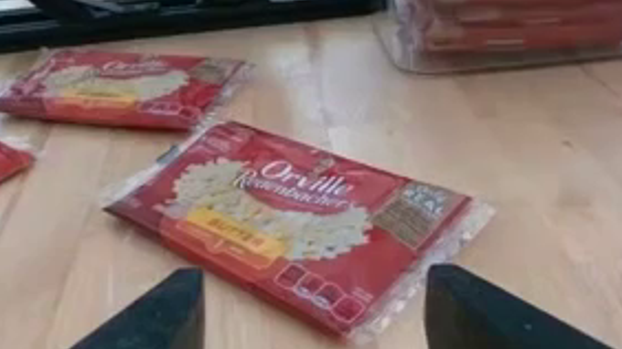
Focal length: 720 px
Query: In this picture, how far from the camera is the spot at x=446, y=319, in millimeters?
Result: About 98 millimeters.
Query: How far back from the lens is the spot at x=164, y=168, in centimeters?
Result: 39.6 centimeters from the camera.
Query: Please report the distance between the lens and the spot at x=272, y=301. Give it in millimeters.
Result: It's about 312 millimeters away.
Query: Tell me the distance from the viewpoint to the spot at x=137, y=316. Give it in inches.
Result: Roughly 3.3 inches.
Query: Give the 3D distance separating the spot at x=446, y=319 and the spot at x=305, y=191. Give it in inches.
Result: I get 10.9 inches.
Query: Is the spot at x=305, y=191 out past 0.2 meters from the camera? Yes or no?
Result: yes
